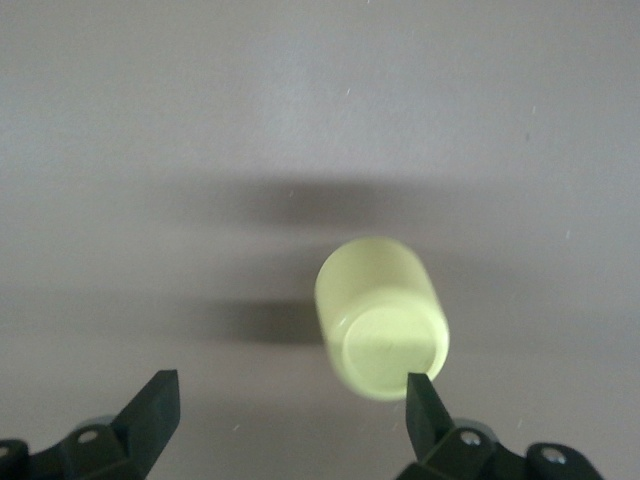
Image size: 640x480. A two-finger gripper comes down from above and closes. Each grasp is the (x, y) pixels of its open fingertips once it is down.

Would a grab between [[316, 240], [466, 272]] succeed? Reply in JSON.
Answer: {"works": false, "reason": "slips"}

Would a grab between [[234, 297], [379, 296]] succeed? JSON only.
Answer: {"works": false, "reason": "finger_hits_object"}

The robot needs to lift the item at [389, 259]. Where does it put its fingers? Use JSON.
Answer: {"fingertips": [[307, 335], [451, 290]]}

